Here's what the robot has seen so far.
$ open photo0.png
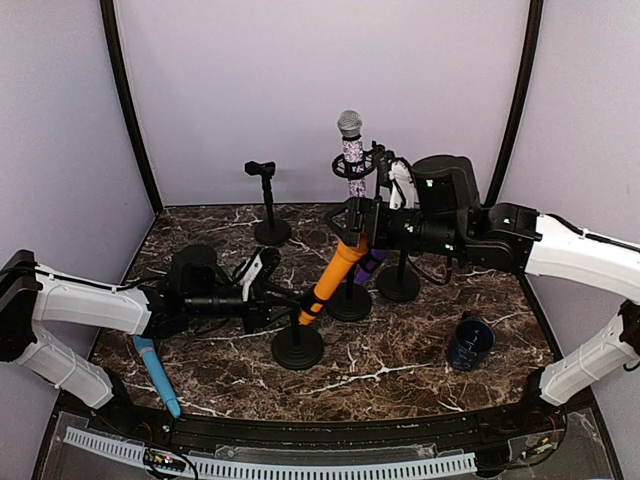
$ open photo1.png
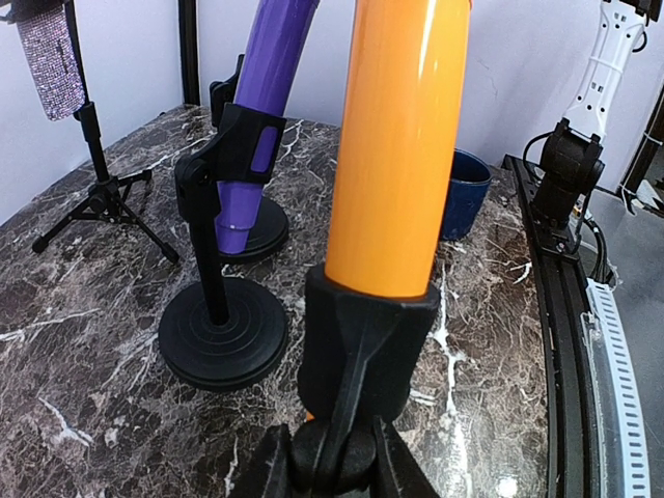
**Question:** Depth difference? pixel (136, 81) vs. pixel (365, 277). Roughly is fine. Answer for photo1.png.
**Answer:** 499 millimeters

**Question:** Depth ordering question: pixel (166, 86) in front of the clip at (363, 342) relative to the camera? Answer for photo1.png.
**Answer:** no

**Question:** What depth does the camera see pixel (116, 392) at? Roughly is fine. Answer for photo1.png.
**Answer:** 237 millimeters

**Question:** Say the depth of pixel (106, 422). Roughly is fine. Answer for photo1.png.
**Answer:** 216 millimeters

